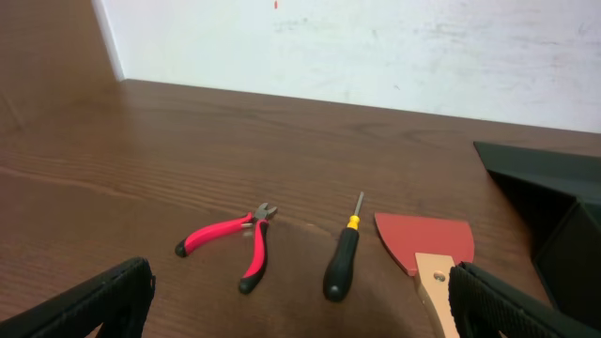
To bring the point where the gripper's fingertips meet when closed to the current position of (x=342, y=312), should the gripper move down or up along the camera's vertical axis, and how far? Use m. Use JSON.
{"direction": "down", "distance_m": 0.083}

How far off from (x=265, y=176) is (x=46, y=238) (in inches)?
9.40

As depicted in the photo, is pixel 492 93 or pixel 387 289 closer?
pixel 387 289

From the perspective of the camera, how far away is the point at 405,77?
54.4 centimetres

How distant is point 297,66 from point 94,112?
0.379 meters

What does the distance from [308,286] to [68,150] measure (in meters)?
0.408

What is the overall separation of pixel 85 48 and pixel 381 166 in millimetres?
595

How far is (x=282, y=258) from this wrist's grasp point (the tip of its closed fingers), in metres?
0.204

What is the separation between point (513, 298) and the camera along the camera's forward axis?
0.228 ft

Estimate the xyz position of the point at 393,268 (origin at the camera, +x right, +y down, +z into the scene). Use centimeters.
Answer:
(8.5, 9.2, 28.6)

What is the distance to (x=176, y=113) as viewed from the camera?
0.552 meters

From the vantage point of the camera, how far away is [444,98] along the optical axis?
55.0cm

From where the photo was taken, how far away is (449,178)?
1.329 feet

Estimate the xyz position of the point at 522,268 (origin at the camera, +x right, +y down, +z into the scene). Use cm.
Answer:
(21.1, 9.4, 28.9)

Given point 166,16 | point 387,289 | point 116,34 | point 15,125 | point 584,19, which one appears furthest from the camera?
point 116,34

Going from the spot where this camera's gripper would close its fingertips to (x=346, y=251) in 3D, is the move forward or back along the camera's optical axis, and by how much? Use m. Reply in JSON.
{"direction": "forward", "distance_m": 0.190}

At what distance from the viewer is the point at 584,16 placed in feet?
1.451

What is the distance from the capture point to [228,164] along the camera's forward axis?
42.0cm

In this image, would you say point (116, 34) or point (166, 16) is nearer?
point (166, 16)

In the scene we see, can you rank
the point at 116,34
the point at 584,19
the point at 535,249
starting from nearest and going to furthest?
the point at 535,249
the point at 584,19
the point at 116,34

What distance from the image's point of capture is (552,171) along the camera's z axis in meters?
0.421

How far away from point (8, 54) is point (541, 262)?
0.741m

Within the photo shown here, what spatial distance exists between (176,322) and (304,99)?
0.468 meters

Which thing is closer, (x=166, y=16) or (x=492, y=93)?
(x=492, y=93)

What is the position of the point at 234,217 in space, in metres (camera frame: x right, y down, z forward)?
(-0.076, 0.052, 0.337)

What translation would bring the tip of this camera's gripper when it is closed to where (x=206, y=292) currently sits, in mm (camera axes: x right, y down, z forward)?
(-82, 71, 165)

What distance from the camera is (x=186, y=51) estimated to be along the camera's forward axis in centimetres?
61.4
